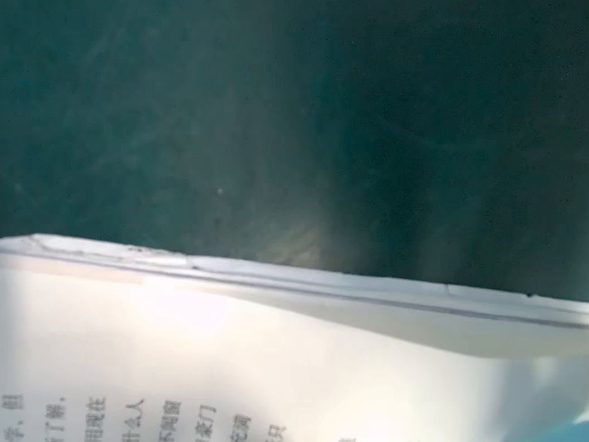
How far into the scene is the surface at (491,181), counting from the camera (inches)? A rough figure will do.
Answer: About 4 in.
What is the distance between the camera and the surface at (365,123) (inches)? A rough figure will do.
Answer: About 4 in from the camera.
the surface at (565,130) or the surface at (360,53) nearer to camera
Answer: Should be the surface at (360,53).
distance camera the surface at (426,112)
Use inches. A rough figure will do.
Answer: That's 4 in.
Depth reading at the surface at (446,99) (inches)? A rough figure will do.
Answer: Close to 4 in.
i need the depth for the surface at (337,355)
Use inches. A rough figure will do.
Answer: Roughly 4 in.
